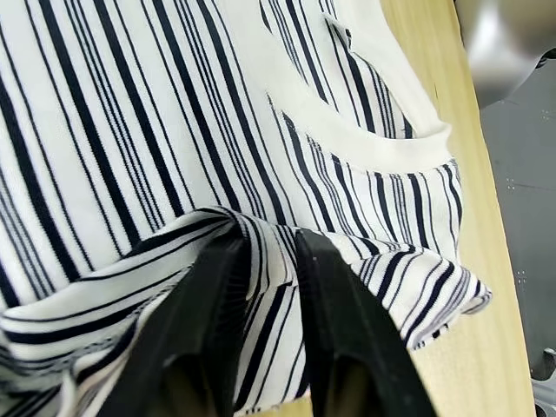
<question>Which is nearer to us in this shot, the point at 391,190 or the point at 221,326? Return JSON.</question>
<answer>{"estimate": "point at 221,326"}</answer>
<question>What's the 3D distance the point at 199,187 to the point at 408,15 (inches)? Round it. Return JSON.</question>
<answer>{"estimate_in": 7}</answer>
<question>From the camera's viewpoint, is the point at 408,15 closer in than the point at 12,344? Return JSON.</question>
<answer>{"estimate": false}</answer>
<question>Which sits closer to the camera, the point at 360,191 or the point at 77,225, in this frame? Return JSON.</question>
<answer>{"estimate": "point at 77,225"}</answer>
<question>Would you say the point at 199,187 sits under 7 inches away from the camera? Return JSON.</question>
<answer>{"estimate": true}</answer>
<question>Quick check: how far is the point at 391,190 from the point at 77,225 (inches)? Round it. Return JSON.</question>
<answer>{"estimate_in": 5}</answer>
